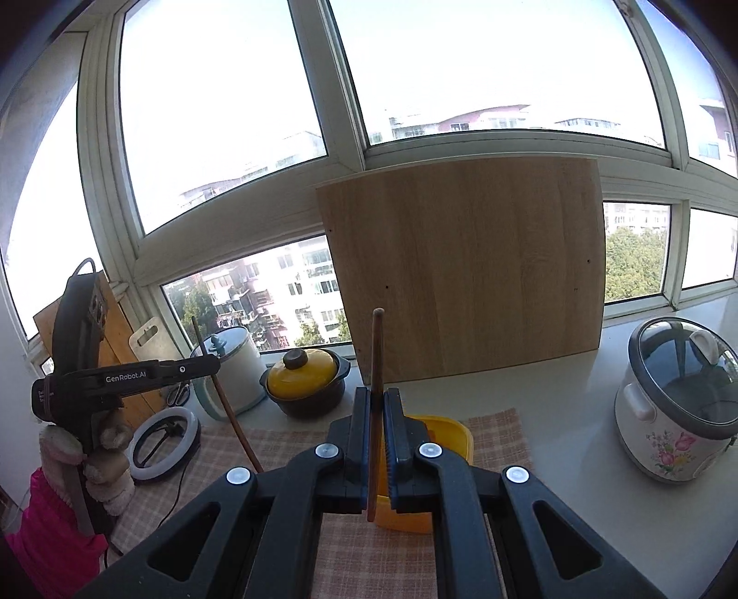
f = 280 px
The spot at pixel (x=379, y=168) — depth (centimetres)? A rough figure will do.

Roughly 49 cm from the viewpoint.

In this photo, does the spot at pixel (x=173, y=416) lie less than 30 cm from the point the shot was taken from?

No.

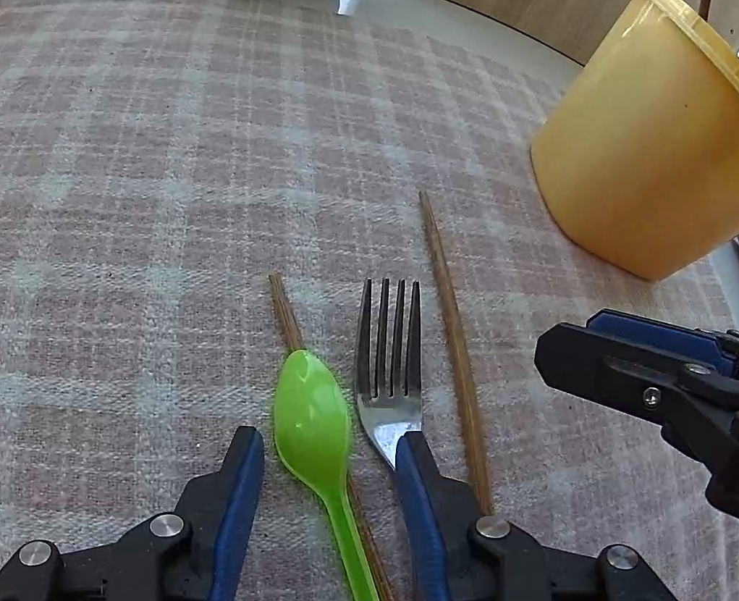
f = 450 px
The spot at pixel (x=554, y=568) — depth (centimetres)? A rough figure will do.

Roughly 7 cm from the viewpoint.

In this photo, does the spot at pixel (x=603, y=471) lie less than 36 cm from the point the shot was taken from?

Yes.

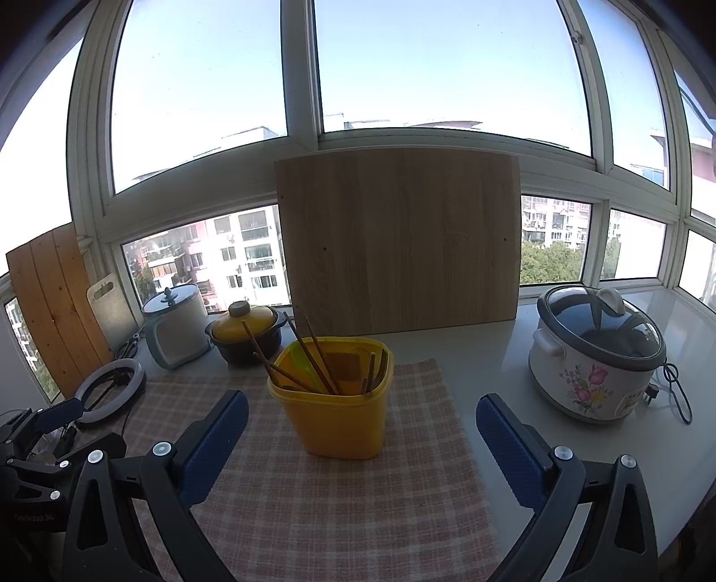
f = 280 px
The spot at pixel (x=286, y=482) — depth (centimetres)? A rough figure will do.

Roughly 32 cm from the viewpoint.

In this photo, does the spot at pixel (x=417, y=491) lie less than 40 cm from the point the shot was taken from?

Yes.

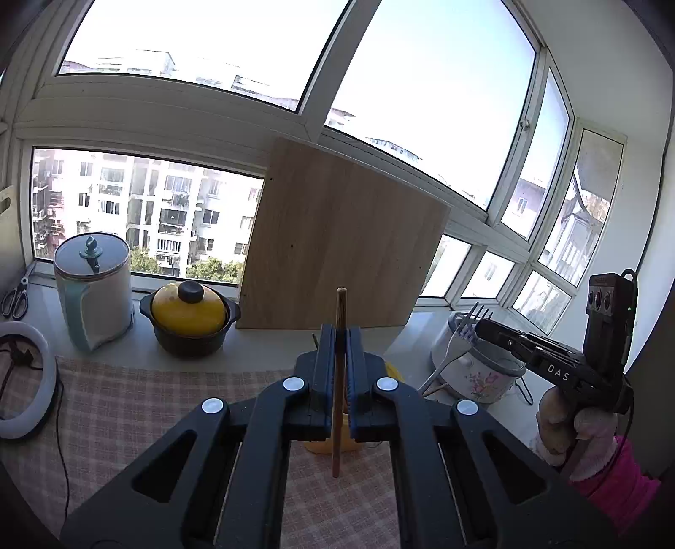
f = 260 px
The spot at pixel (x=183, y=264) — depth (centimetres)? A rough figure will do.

Roughly 56 cm from the viewpoint.

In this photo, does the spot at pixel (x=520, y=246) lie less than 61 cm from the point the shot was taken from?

No.

